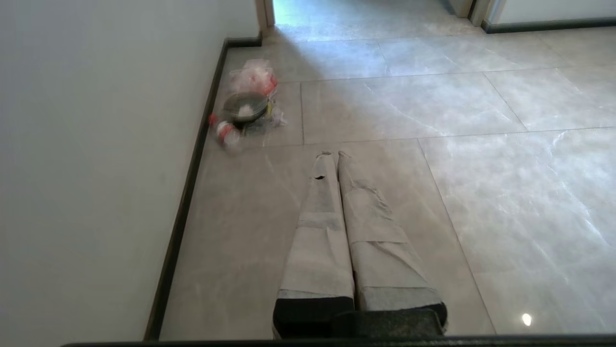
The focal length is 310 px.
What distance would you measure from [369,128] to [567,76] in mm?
971

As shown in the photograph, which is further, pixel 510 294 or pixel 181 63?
pixel 181 63

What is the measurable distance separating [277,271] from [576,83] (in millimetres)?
1481

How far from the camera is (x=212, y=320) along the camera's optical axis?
2.414ft

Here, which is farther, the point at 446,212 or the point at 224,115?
the point at 224,115

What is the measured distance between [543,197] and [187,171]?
1100mm

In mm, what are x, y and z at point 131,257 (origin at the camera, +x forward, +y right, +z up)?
(654, -370, -164)

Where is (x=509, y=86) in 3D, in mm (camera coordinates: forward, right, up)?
(1329, 860, 391)

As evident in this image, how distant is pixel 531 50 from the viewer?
1.536 metres

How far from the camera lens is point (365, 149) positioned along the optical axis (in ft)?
3.612

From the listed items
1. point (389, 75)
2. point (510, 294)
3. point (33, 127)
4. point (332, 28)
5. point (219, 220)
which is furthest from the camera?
point (332, 28)

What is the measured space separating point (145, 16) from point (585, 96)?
161.6 centimetres

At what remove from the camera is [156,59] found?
818 mm

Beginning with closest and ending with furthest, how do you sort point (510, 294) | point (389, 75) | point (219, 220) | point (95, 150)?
point (95, 150) → point (510, 294) → point (219, 220) → point (389, 75)

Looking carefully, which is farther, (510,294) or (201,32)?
(201,32)

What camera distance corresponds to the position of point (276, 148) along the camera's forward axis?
1122mm

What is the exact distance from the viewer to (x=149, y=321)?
70.7cm

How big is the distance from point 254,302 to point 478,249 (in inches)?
23.61

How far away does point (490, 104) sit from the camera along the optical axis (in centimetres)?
125.2

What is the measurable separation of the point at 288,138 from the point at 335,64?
55.5 cm

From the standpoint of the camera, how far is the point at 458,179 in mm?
1000

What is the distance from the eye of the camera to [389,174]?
1022 mm

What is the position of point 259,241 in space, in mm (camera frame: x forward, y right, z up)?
(872, -136, -175)
